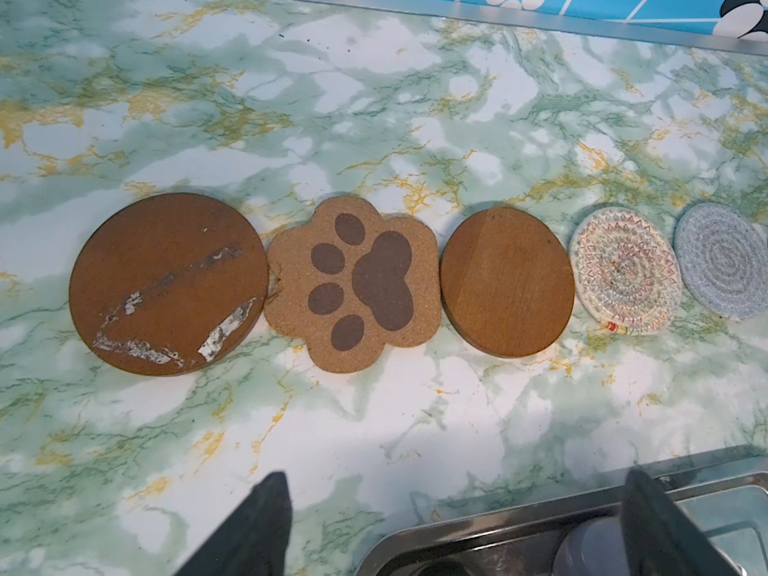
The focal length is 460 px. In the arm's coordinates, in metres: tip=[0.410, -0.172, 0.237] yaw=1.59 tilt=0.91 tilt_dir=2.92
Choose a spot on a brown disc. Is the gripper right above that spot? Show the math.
Brown disc: at (169, 274)
Spot straight below the gripper: (346, 462)
Error right in the picture ≈ -0.121 m
Error up in the picture ≈ 0.105 m
Picture right, in the arm's axes = (cos(yaw), sin(yaw)) = (cos(1.59), sin(1.59)) = (-0.019, 1.000)
Picture up, in the arm's axes = (-sin(yaw), cos(yaw)) = (-1.000, -0.019)
Move = error right × picture right + error up × picture up = -0.121 × (-0.019, 1.000) + 0.105 × (-1.000, -0.019) = (-0.103, -0.123) m
Goal = tip + move = (0.410, -0.172) + (-0.103, -0.123) = (0.307, -0.295) m
Distance to move = √((-0.103)² + (-0.123)²) = 0.160 m
Lined up (within 0.02 m)? 0.160 ≥ 0.02, so no
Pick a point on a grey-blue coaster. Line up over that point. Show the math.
Grey-blue coaster: at (727, 268)
Spot straight below the gripper: (346, 462)
Error right in the picture ≈ 0.328 m
Error up in the picture ≈ 0.146 m
Picture right, in the arm's axes = (cos(yaw), sin(yaw)) = (cos(1.59), sin(1.59)) = (-0.019, 1.000)
Picture up, in the arm's axes = (-sin(yaw), cos(yaw)) = (-1.000, -0.019)
Move = error right × picture right + error up × picture up = 0.328 × (-0.019, 1.000) + 0.146 × (-1.000, -0.019) = (-0.152, 0.325) m
Goal = tip + move = (0.410, -0.172) + (-0.152, 0.325) = (0.258, 0.153) m
Distance to move = √((-0.152)² + 0.325²) = 0.359 m
Lined up to begin with (within 0.02 m)? 0.359 ≥ 0.02, so no
